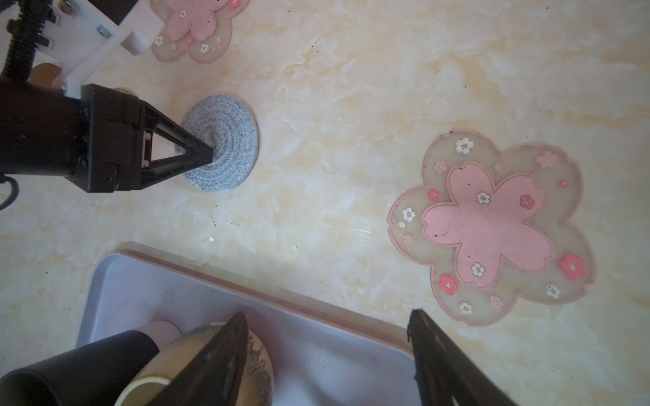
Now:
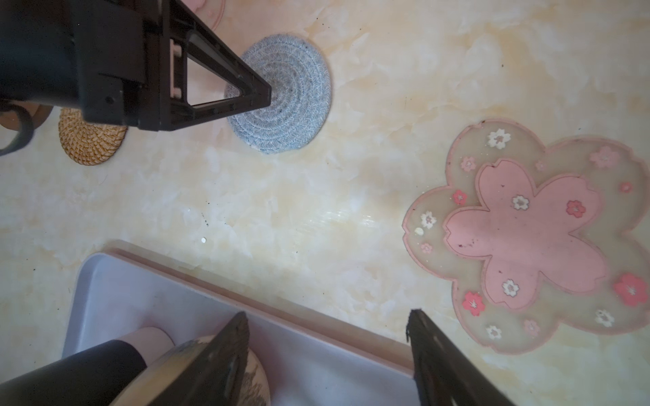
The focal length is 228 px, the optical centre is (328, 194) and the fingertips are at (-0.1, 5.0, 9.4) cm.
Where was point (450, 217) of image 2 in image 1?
[426, 212]
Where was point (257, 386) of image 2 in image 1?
[262, 362]
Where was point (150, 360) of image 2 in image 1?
[162, 345]
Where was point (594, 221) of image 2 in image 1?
[541, 211]
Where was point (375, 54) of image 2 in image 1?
[362, 76]
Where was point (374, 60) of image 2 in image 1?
[361, 81]
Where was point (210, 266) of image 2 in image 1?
[218, 262]
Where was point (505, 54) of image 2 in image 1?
[467, 77]
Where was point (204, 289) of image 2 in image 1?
[212, 282]
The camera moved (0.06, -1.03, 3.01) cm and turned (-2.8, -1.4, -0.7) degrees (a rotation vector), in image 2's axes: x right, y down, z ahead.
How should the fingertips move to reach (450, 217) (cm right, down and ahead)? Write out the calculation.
Match in image 1: (426, 212)
Lens distortion: small
With the camera's turn undone = (426, 212) rotated by (2.8, 1.4, 0.7) degrees = (432, 202)
Shift in x = 432 - 450 = -18 px
Pixels from centre = 432 - 328 = 104 px
Depth = (focal length · move right - pixels from centre · move ahead) / shift = (228 · 0.06 - 104 · 3.01) / (-18) = (13.68 - 313.04) / (-18) = -299.36 / (-18) = 16.6 cm
Right of the camera = (x - centre x) · depth / focal length = (450 - 328) · 16.6 / 228 = 8.9 cm
Down from the camera = (y - centre y) · depth / focal length = (217 - 194) · 16.6 / 228 = 1.7 cm
From the fingertips = (right, down, depth) - fingertips = (8.9, 1.7, 16.6) - (-0.1, 5.0, 9.4) = (9.0, -3.3, 7.2) cm
Between the fingers? no
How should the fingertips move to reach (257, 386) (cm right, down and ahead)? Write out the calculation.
Match in image 1: (262, 362)
Lens distortion: small
With the camera's turn undone = (262, 362) rotated by (2.8, 1.4, 0.7) degrees = (268, 344)
Shift in y = 344 - 386 = -42 px
Pixels from centre = 344 - 194 = 150 px
Depth = (focal length · move down - pixels from centre · move ahead) / shift = (228 · (-1.03) - 150 · 3.01) / (-42) = (-234.84 - 451.5) / (-42) = -686.34 / (-42) = 16.3 cm
Right of the camera ≈ -5.2 cm
Down from the camera ≈ 12.9 cm
From the fingertips = (right, down, depth) - fingertips = (-5.2, 12.9, 16.3) - (-0.1, 5.0, 9.4) = (-5.1, 7.9, 6.9) cm
Between the fingers? no
